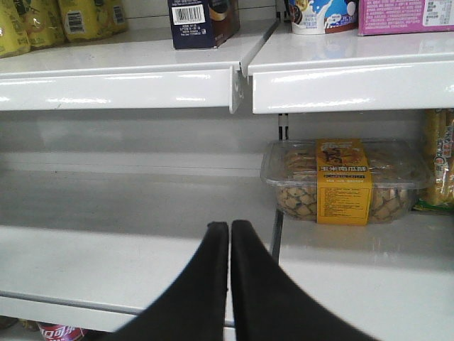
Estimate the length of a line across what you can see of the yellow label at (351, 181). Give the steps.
Real size: about 7.4 cm
Opposite edges: (317, 182), (371, 181)
Size in the image = sqrt((371 - 317)^2 + (182 - 181)^2) = 54 px
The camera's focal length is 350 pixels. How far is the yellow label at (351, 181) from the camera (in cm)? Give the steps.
Distance from the camera = focal length * real size / size in the image = 350 * 7.4 / 54 = 48.0 cm
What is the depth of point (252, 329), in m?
0.060
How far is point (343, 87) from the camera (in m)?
0.233
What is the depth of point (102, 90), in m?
0.316
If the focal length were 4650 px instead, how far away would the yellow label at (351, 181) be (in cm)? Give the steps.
Distance from the camera = focal length * real size / size in the image = 4650 * 7.4 / 54 = 637.2 cm
